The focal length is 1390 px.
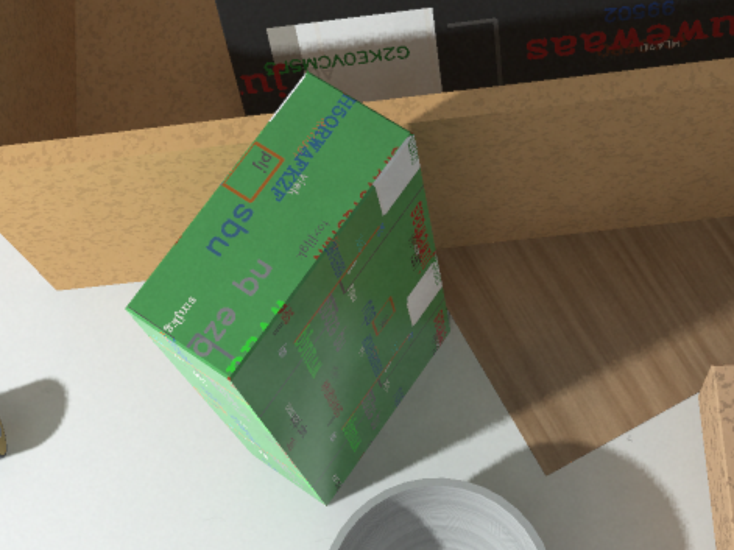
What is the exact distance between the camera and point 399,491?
516 mm

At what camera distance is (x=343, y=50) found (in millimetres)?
559

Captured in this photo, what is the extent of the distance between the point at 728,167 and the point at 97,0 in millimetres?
296

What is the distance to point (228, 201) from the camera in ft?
1.293

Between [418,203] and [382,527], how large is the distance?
151mm

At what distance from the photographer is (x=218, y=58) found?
622 mm

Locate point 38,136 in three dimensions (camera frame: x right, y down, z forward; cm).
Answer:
(-13.3, -5.6, 56.1)

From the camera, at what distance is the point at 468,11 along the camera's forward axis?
21.53 inches

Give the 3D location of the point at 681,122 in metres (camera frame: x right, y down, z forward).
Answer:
(0.110, -0.053, 0.486)

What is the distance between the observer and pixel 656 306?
56.4 cm

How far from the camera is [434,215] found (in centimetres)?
54.9

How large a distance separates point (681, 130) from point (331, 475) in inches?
7.18

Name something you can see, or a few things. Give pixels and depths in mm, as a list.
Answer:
- box (306, 287): 388 mm

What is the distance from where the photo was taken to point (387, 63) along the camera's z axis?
565 millimetres

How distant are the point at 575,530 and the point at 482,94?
0.585 feet
